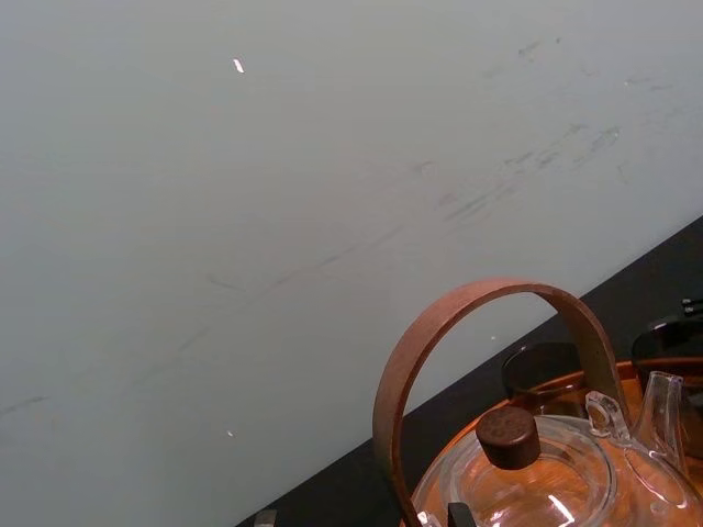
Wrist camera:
If you stretched a string from the surface at (365, 291) straight to the surface at (156, 152), how long would it be (centimetres)? Leave out the unit.
Answer: 21.8
distance camera the wall at (275, 221)
Give it in centimetres. Leave out the unit.
Answer: 38.2
So how far away from us is the surface at (156, 152) in this picture (centimetres)? Leave out the unit.
Answer: 34.2
Need depth of the surface at (137, 359) from the camera. Give it in centimetres. Leave out the unit.
Answer: 37.7
Measure how far the surface at (137, 359) and the wall at (275, 221) are from each other. Give it in centimetres. Leave out the unit.
Answer: 17.0
